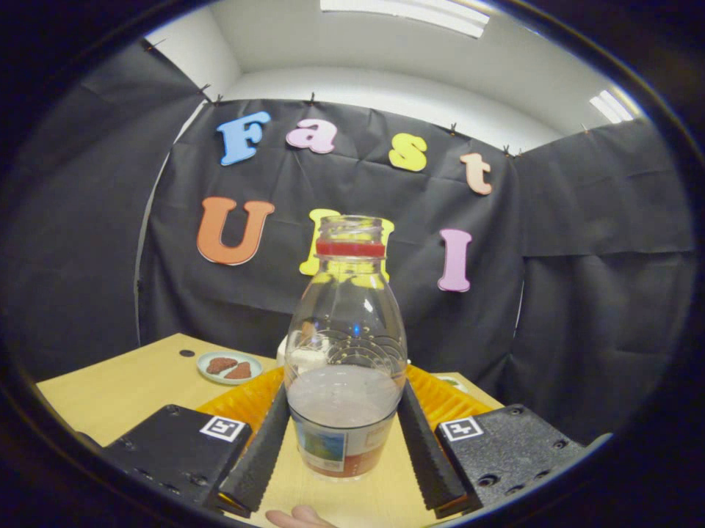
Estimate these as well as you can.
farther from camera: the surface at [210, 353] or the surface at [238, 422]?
The surface at [210, 353] is more distant.
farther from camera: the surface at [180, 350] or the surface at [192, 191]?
The surface at [192, 191] is more distant.
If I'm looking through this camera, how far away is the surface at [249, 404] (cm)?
Maybe 8.4 cm.
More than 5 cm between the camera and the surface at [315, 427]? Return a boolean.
true
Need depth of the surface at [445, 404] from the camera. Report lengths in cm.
Looks like 8.6 cm.
